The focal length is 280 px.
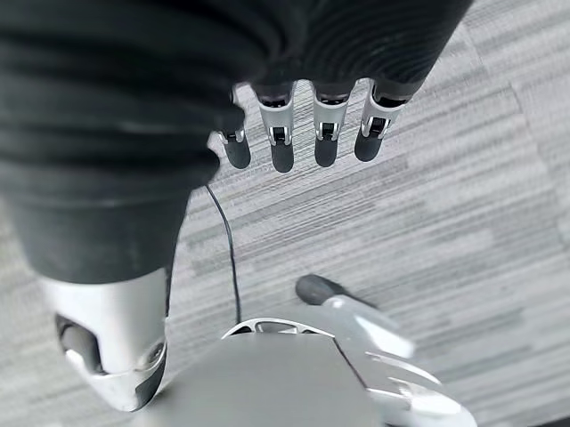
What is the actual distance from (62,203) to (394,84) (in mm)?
118

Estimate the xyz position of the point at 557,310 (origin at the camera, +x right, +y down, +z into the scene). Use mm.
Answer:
(551, 160, 533)

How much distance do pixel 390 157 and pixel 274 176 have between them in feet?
0.784

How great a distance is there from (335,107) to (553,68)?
72.0cm

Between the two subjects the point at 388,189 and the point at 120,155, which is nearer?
the point at 120,155

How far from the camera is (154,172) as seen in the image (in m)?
0.049

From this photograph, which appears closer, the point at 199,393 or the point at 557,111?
the point at 199,393

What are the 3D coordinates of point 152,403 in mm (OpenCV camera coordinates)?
(-63, 93, 148)

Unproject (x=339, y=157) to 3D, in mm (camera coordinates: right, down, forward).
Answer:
(141, -144, 581)

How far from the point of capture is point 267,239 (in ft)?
1.930

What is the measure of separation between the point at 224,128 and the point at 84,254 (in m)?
0.041

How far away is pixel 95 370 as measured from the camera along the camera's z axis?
90 millimetres

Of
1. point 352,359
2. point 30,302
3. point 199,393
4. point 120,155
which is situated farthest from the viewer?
point 30,302

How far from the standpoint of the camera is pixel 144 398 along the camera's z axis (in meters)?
0.113

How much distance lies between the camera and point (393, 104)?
5.34 inches

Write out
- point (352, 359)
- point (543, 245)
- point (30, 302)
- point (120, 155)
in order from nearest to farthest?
point (120, 155)
point (352, 359)
point (543, 245)
point (30, 302)

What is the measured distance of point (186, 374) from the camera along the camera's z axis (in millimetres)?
171

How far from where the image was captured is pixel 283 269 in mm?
586

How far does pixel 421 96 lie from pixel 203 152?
0.647 meters

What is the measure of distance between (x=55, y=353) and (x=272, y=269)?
1.810 ft

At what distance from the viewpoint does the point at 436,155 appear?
0.564 m

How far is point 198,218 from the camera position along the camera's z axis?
1.992 ft
